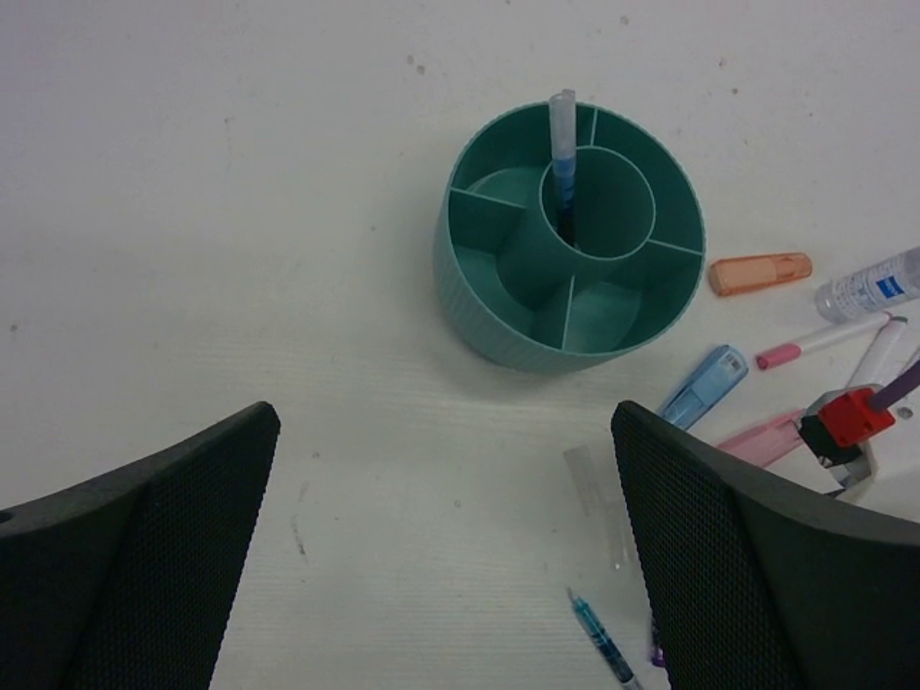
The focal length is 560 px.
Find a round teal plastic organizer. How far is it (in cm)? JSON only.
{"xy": [538, 302], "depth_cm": 34.4}
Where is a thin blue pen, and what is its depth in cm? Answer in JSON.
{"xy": [585, 617], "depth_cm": 34.9}
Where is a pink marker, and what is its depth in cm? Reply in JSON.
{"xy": [828, 337], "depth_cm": 41.9}
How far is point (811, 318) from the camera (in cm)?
42.9
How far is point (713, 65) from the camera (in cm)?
46.3
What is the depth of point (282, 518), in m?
0.333
